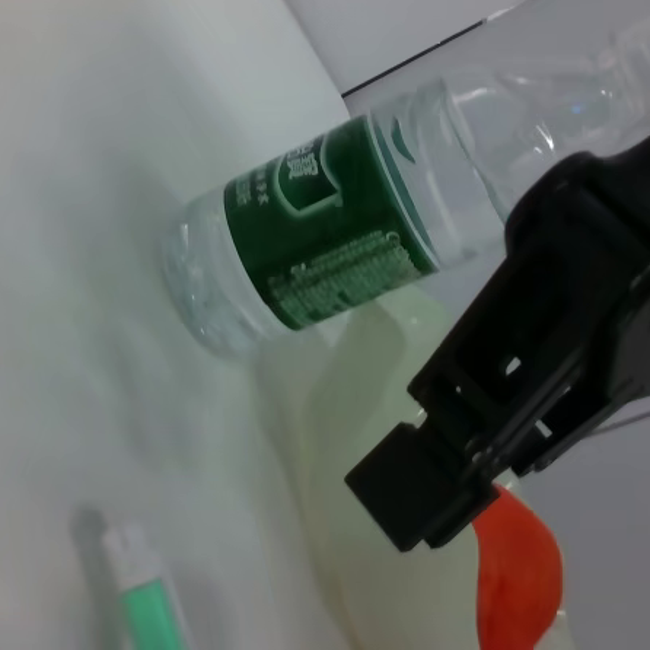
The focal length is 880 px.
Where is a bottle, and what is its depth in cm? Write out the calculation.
Pixel: (394, 197)
Edge pixels: (397, 98), (473, 254)
Apparent size = √((473 − 397)² + (254 − 98)²) = 174 px
Real size ≈ 5.6 cm
Distance = focal length × real size / apparent size = 880 × 5.6 / 174 = 28.3 cm
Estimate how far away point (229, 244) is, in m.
0.289
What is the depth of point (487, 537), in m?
0.330
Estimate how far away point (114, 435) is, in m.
0.230
